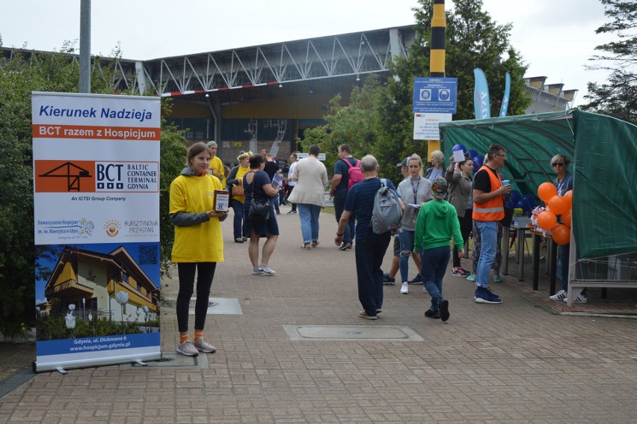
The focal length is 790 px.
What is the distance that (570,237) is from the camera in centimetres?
954

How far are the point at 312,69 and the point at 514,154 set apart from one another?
45749 millimetres

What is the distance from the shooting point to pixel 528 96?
73.9 feet

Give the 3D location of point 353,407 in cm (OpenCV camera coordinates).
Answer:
(25, 140, 564)

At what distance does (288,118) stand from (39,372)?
6508 centimetres

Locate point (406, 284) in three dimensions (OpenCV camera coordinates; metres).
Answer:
(1.17, 0.97, 10.55)

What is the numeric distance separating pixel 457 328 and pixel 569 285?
6.22ft

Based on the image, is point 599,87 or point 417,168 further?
point 599,87

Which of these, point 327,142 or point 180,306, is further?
point 327,142

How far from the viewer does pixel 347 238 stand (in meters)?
15.4

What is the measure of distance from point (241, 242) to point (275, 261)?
2793 millimetres

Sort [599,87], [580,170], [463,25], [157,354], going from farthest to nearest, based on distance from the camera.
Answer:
[599,87]
[463,25]
[580,170]
[157,354]

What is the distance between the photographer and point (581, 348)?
25.1ft

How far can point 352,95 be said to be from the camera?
3997cm

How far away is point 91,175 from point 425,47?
19747 millimetres

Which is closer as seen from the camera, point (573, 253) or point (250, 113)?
point (573, 253)

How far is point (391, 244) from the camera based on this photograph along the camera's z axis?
1703 cm

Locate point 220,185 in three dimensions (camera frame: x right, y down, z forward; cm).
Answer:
(-90, -25, 728)

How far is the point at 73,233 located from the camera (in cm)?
632

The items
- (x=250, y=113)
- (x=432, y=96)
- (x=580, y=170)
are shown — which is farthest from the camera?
(x=250, y=113)

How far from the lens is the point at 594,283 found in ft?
31.6

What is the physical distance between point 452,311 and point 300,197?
19.6 feet

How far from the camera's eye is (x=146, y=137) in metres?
6.53
